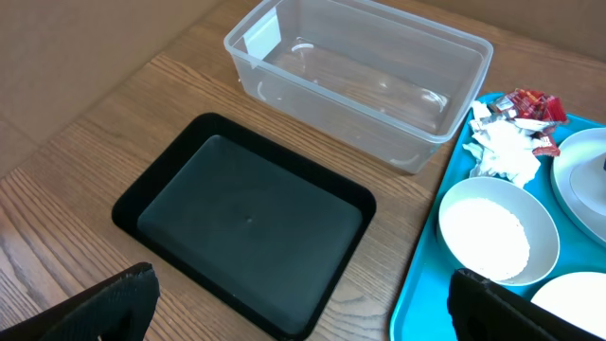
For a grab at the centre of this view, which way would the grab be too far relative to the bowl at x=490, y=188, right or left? Left
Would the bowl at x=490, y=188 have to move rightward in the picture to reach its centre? No
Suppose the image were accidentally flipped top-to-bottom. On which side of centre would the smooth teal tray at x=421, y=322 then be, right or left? Right
